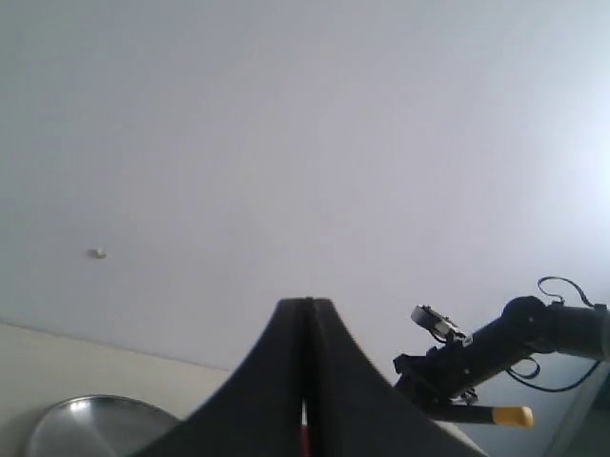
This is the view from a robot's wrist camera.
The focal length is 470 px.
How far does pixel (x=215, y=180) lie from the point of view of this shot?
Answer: ~27.4 inches.
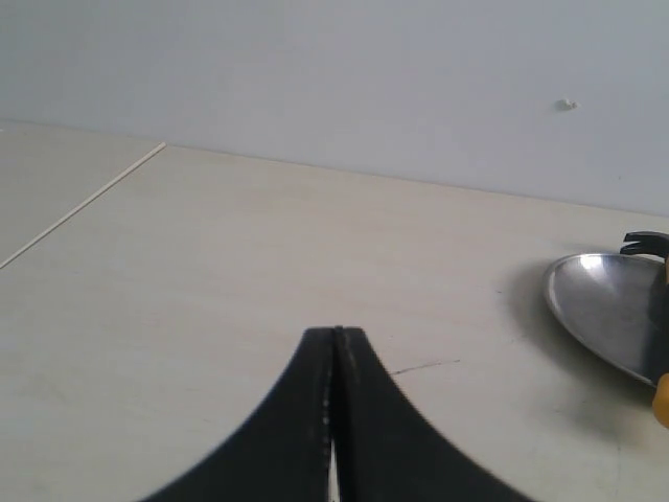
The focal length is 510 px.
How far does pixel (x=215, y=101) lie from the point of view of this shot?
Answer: ~27.6 inches.
